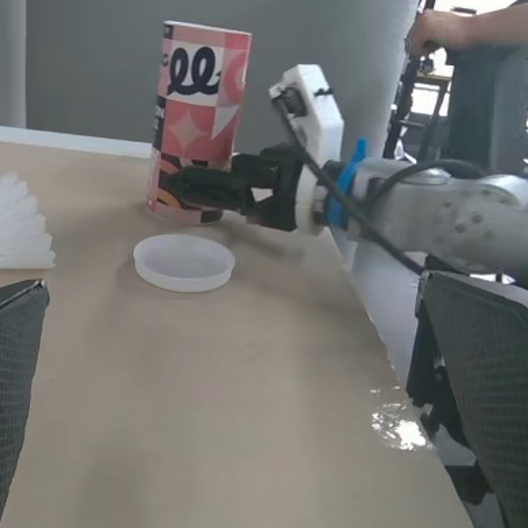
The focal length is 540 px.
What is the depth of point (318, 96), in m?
0.38
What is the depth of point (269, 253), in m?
0.43
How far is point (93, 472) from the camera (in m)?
0.20
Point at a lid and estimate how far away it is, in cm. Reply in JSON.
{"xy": [182, 259], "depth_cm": 37.7}
